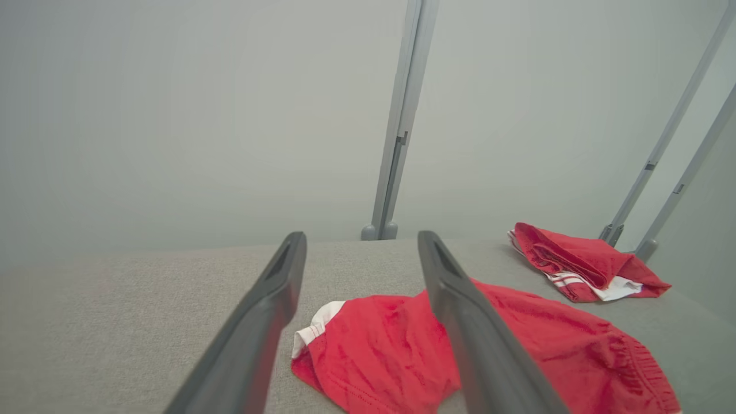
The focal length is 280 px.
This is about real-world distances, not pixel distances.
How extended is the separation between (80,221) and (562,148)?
1.264 metres

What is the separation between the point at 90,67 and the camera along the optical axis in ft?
1.507

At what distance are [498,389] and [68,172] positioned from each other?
774 millimetres

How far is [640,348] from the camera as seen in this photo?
0.208m

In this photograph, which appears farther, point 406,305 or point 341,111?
point 341,111

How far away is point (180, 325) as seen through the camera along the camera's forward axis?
0.274m

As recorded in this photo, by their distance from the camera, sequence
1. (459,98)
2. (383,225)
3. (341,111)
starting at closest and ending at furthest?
1. (341,111)
2. (459,98)
3. (383,225)

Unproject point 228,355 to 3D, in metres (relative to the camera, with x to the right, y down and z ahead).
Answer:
(-0.030, 0.029, 0.061)

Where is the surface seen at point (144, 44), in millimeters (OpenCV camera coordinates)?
(-385, -306, 469)

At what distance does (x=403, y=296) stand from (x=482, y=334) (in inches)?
10.35

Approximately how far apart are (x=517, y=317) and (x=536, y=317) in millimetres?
16

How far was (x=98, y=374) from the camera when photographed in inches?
8.70

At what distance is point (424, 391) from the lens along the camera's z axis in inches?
8.41

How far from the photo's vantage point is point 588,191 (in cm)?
99.2

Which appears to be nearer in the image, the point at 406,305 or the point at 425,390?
the point at 425,390

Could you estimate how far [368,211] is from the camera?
0.772 m

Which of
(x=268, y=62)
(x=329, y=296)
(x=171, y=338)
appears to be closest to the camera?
(x=171, y=338)

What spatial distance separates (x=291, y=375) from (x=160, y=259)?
0.263 metres

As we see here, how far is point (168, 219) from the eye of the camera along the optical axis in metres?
0.624

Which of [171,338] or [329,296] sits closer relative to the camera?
[171,338]

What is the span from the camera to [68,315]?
26.8cm

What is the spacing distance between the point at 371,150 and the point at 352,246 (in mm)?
319

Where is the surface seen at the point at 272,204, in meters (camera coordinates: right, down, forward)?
(-0.227, -0.038, 0.681)
